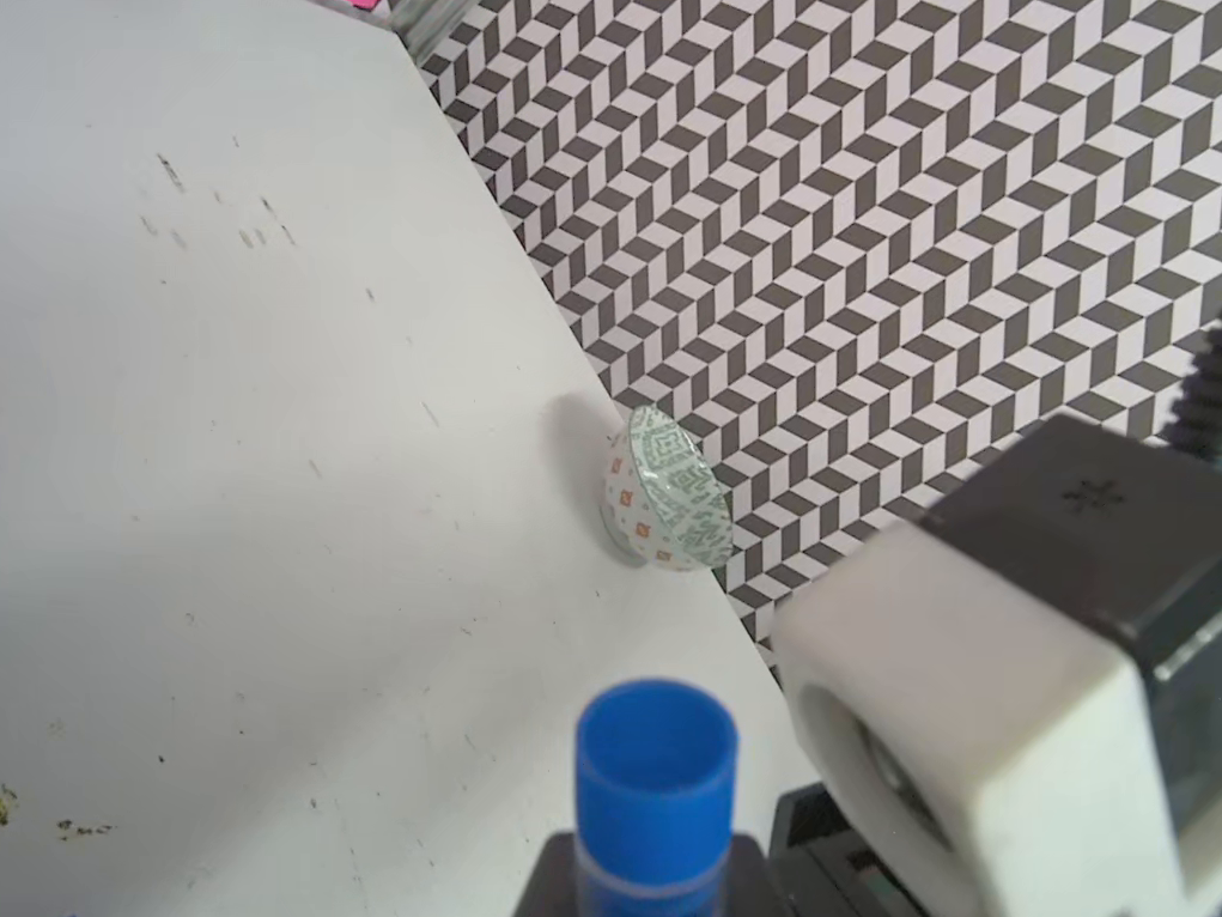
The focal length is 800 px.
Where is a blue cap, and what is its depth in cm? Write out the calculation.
Position in the image: (660, 904)
Edge pixels: (576, 807), (731, 814)
Size in the image = √((731 − 576)² + (814 − 807)²) = 155 px
True size ≈ 1.3 cm
Depth = focal length × true size ÷ size in the image = 800 × 1.3 ÷ 155 = 6.7 cm
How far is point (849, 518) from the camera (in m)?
0.68
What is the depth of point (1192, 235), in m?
0.55
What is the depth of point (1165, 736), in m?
0.07
